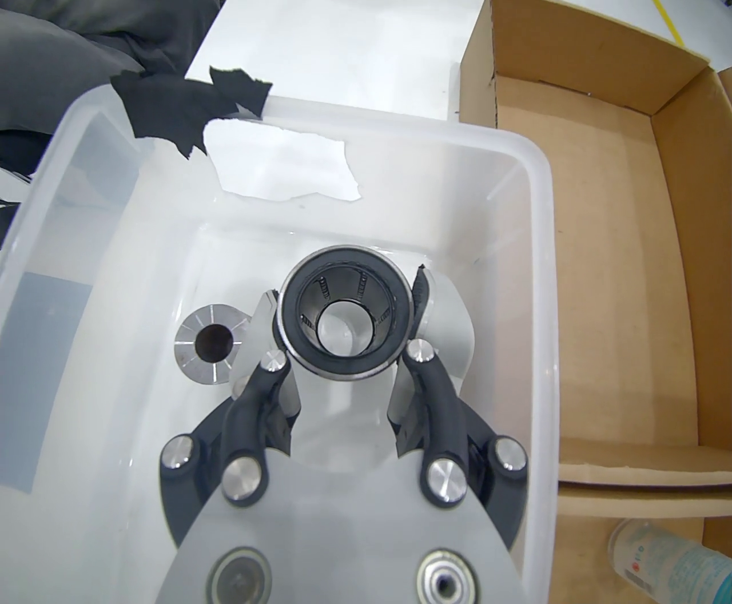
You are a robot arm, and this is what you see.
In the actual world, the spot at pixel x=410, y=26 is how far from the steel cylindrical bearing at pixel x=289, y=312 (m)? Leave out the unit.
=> 0.329
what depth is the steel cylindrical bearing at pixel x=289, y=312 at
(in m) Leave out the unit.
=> 0.105
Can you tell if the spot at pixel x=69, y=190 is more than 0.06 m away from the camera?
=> yes
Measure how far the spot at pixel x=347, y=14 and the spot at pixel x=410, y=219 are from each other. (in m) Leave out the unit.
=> 0.263
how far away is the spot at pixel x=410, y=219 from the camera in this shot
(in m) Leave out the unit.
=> 0.166
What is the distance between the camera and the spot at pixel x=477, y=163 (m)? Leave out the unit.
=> 0.115
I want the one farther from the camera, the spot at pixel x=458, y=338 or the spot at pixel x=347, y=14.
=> spot at pixel x=347, y=14
